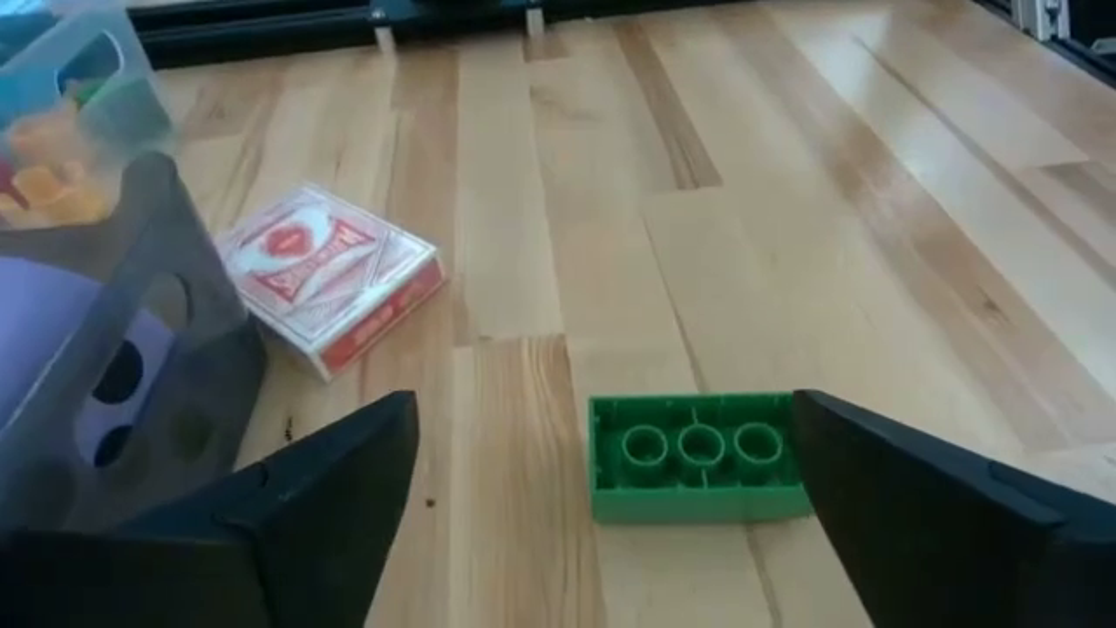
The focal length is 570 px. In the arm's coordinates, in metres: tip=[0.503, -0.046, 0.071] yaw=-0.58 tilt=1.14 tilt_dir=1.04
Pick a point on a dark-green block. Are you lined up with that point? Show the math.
Dark-green block: pixel (691, 456)
Spot straight below the gripper: (622, 567)
Offset right in the picture ~ 0.023 m
Offset up in the picture ~ 0.026 m
Picture right, in the arm's axes = (cos(yaw), sin(yaw)) = (cos(-0.58), sin(-0.58)) = (0.836, -0.548)
Picture up, in the arm's axes = (-sin(yaw), cos(yaw)) = (0.548, 0.836)
Move = offset right * picture right + offset up * picture up = 0.023 * (0.836, -0.548) + 0.026 * (0.548, 0.836) = (0.033, 0.009) m
Goal = tip + move = (0.503, -0.046) + (0.033, 0.009) = (0.536, -0.037) m
Distance to move = sqrt(0.033**2 + 0.009**2) = 0.034 m
Lined up (within 0.02 m)? 0.034 >= 0.02, so no
